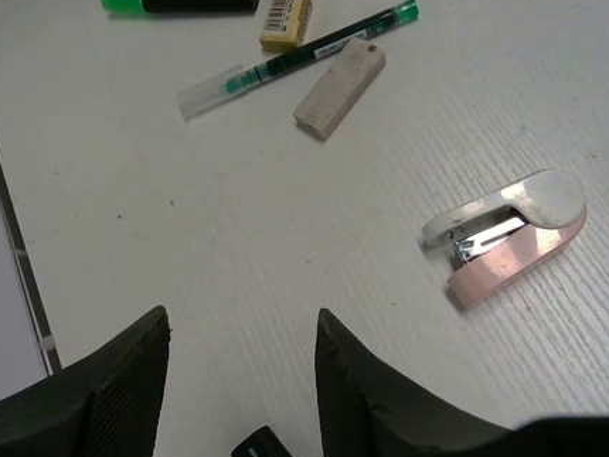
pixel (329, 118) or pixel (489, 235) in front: Pixel (489, 235)
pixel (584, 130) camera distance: 271 millimetres
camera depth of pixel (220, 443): 274 millimetres
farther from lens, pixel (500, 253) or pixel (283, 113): Pixel (283, 113)
